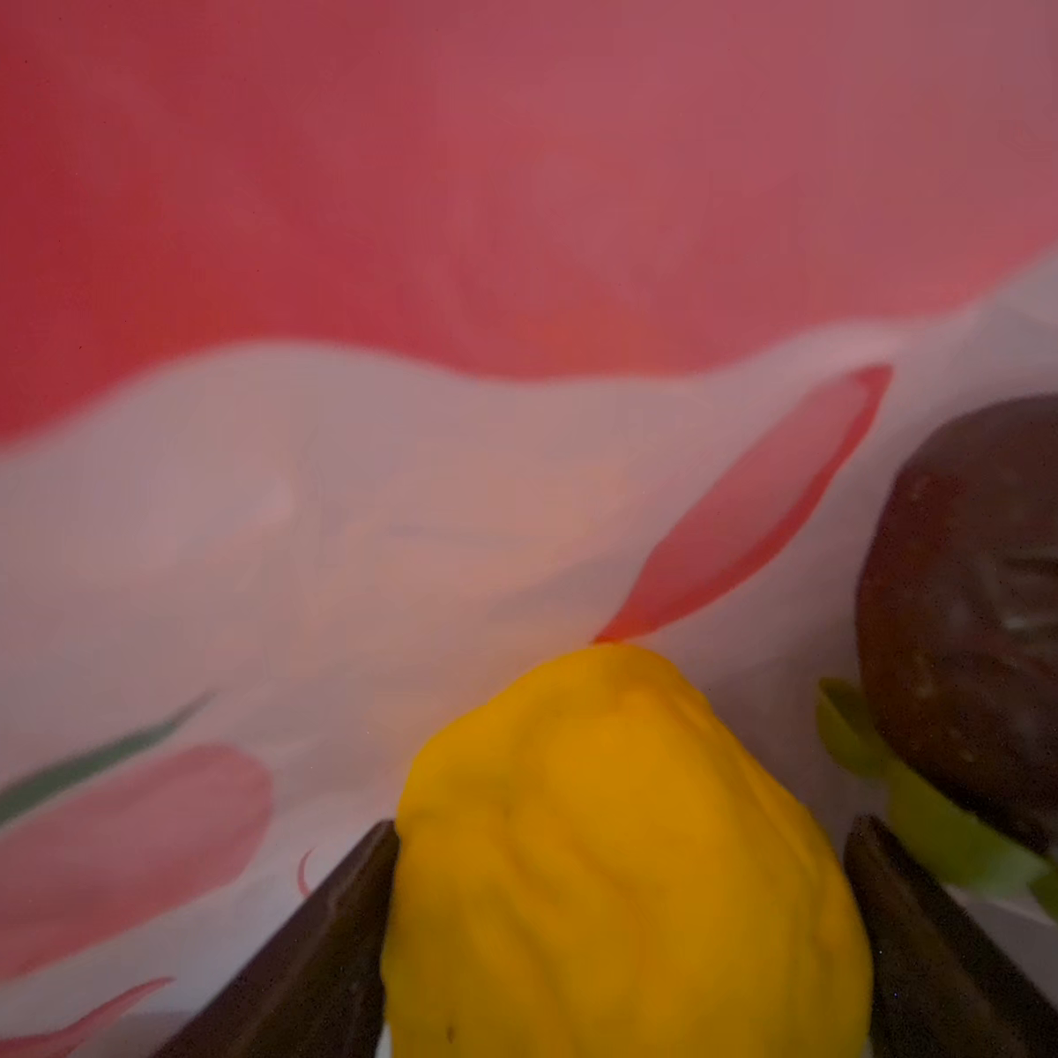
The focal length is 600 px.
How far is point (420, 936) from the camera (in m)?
0.080
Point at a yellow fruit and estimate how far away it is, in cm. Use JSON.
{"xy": [625, 909], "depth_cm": 7.5}
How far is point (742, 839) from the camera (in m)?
0.079
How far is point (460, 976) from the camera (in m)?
0.075
